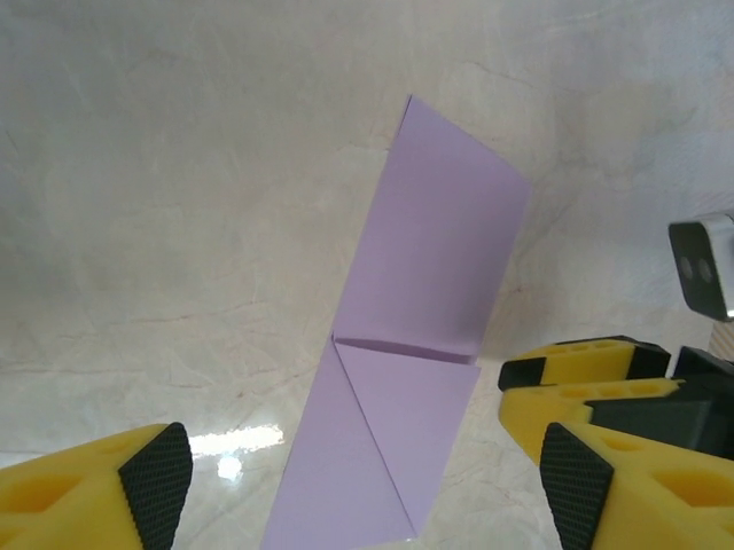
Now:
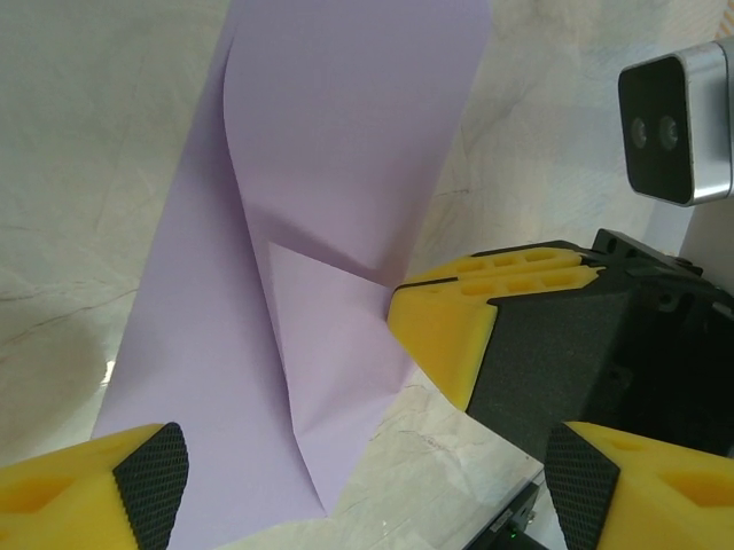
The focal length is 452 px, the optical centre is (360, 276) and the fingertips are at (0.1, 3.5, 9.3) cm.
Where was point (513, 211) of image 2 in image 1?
[561, 301]
